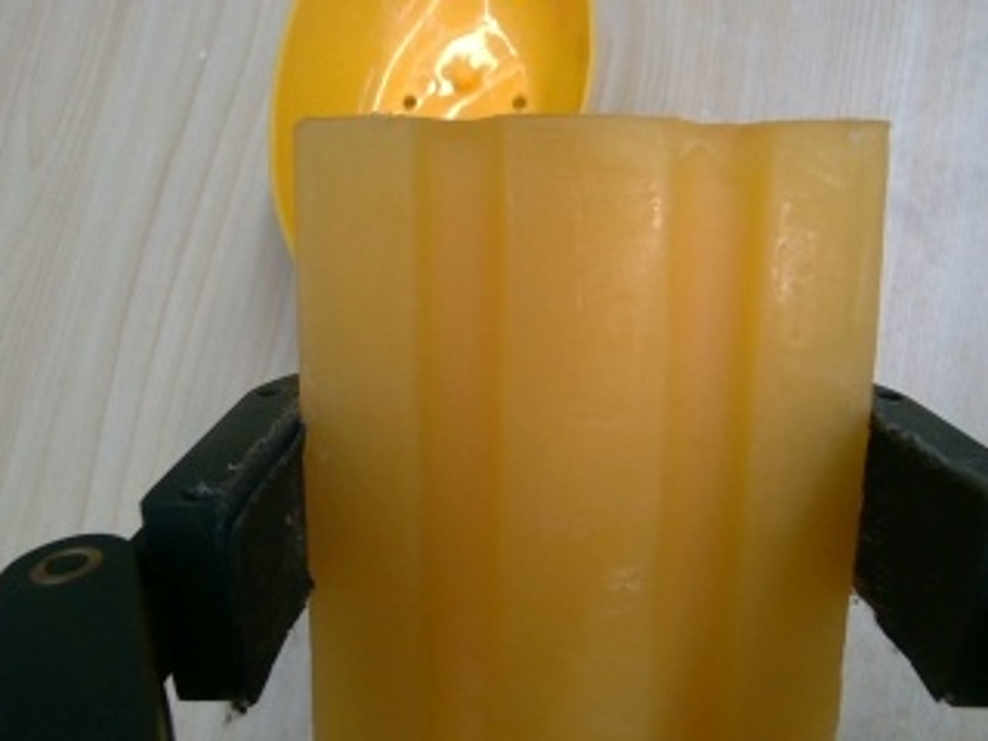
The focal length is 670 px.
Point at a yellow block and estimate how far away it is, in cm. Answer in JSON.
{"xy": [588, 282], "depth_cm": 6.9}
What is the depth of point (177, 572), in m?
0.07
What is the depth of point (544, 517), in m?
0.07
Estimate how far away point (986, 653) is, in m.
0.07
